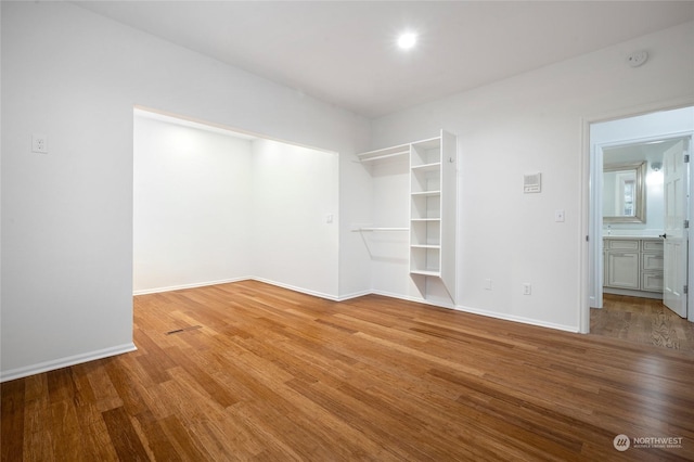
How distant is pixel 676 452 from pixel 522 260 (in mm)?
2106

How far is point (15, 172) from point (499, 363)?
371 centimetres

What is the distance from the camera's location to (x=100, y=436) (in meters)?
1.55

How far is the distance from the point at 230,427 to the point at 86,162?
223 cm

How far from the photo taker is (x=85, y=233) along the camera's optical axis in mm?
2398

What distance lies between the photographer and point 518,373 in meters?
2.22

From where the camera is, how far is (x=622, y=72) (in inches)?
110

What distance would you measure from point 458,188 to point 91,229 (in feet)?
12.2

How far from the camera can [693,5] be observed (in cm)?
231

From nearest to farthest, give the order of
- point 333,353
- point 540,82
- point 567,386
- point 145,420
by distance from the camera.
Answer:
point 145,420, point 567,386, point 333,353, point 540,82

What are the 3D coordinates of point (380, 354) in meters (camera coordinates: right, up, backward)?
(0.27, -1.01, -2.56)

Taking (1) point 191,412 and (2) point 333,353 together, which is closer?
(1) point 191,412

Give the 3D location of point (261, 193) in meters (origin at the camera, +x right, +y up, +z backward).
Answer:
(-1.61, 0.71, -5.90)

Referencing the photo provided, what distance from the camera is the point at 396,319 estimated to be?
138 inches

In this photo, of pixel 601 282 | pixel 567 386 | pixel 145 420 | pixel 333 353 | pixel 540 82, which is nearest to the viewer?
pixel 145 420

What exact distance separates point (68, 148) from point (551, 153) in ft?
14.1

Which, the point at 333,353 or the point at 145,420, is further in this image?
the point at 333,353

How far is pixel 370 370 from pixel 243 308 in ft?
7.35

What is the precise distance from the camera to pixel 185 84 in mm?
2900

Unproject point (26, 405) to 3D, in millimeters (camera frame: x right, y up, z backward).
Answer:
(-1861, -1011, -1808)

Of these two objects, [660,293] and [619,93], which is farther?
[660,293]

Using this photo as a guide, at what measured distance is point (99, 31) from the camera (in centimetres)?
245

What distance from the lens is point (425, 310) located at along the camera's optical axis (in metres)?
3.87
